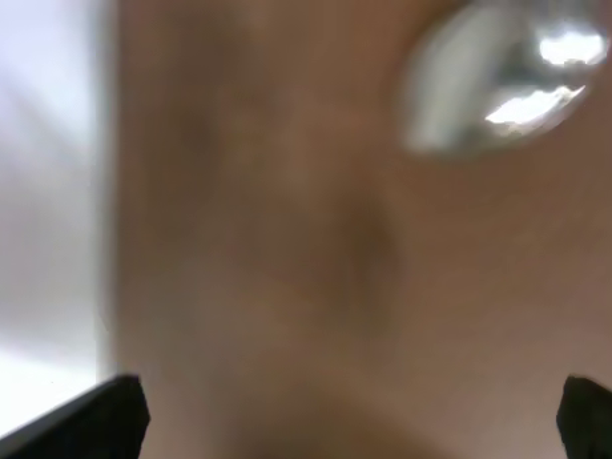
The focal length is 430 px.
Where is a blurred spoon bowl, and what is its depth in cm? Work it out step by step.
Location: (511, 73)
Edge pixels: (405, 79), (587, 79)
Apparent size = 587 − 405 = 182 px
Actual size ≈ 5.8 cm
Distance = focal length × actual size / apparent size = 430 × 5.8 / 182 = 13.7 cm
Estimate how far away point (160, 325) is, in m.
0.286
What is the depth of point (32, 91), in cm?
22.8
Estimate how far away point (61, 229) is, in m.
0.257
